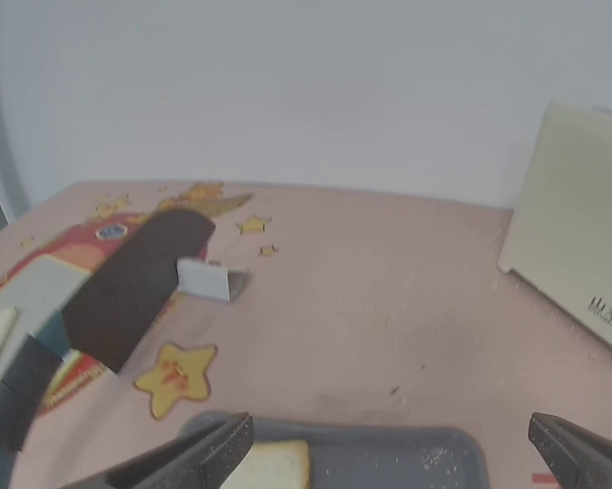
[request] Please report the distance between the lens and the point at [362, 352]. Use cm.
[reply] 18.9 centimeters
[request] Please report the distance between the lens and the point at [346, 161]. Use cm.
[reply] 42.5 centimeters
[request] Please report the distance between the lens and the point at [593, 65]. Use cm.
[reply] 22.2 centimeters
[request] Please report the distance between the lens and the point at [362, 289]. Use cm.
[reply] 24.5 centimeters
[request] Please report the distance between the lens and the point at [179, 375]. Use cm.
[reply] 19.1 centimeters
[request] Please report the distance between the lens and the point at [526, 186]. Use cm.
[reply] 20.1 centimeters
